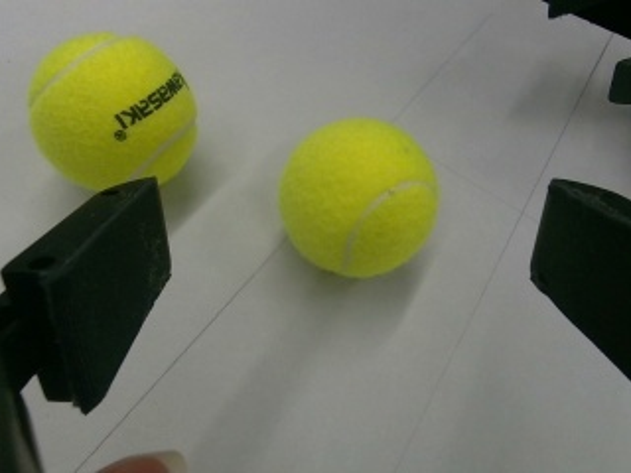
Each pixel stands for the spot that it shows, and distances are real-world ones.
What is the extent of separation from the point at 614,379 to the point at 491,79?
212 mm

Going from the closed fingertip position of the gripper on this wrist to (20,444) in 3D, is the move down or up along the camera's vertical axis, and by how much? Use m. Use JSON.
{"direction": "down", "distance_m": 0.025}

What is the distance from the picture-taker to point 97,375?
0.236 feet

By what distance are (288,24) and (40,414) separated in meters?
0.270

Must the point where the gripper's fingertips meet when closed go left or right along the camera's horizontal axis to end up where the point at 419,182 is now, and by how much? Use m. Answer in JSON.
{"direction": "right", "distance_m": 0.032}

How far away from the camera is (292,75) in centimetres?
26.9

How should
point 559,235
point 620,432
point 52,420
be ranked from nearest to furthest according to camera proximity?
point 559,235
point 52,420
point 620,432

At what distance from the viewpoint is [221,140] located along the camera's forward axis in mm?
230

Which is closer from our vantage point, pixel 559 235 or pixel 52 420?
pixel 559 235

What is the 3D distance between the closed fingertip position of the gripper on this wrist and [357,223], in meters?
0.047

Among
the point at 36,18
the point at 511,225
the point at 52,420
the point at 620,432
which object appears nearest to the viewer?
the point at 52,420

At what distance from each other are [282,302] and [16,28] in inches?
9.07

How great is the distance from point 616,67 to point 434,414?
0.184 m

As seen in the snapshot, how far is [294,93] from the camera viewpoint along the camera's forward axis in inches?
10.26

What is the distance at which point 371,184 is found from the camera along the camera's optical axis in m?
0.153

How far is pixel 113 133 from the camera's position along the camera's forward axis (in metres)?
0.160

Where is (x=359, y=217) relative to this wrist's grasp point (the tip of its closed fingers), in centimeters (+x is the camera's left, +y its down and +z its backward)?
(-0.9, -0.2, -4.6)

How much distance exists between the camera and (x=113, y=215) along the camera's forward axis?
0.078 meters

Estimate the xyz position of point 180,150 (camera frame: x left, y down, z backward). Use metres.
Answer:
(0.058, -0.037, -0.185)

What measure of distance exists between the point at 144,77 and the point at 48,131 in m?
0.041

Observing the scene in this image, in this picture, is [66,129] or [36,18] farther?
[36,18]

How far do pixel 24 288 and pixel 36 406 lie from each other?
4.51 inches

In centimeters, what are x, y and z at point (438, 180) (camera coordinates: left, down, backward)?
(-7.0, -3.2, -24.1)

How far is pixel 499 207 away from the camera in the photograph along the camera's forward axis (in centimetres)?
23.8

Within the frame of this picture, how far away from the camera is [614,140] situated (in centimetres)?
28.8

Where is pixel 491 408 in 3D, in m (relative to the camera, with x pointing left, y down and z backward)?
(-0.073, 0.072, -0.175)

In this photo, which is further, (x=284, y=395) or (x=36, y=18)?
(x=36, y=18)
